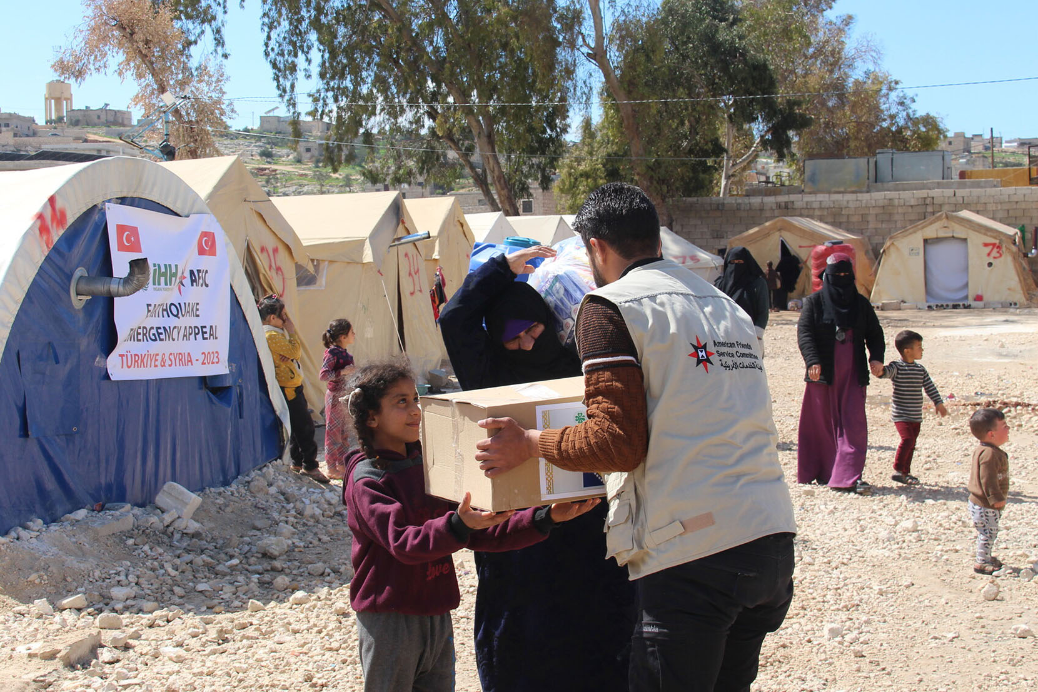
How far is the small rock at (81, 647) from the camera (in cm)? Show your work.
Endpoints: (57, 658), (100, 636)
True span ≈ 20.2 cm
Span in pixels = √((100 - 57)² + (658 - 636)²) = 48 px
Focal length ≈ 880 px
Depth = focal length · true span / span in pixels = 880 · 20.2 / 48 = 370.3 cm
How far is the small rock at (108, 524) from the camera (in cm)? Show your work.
Endpoints: (90, 527), (133, 516)
True span ≈ 25.7 cm
Span in pixels = √((133 - 90)² + (527 - 516)²) = 44 px
Depth = focal length · true span / span in pixels = 880 · 25.7 / 44 = 514.0 cm
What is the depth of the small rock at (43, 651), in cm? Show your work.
Endpoints: (26, 650), (62, 650)
True span ≈ 14.6 cm
Span in pixels = 62 - 26 = 36 px
Depth = focal length · true span / span in pixels = 880 · 14.6 / 36 = 356.9 cm
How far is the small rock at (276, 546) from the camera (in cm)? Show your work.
Endpoints: (256, 544), (291, 544)
True span ≈ 21.1 cm
Span in pixels = 291 - 256 = 35 px
Depth = focal length · true span / span in pixels = 880 · 21.1 / 35 = 530.5 cm
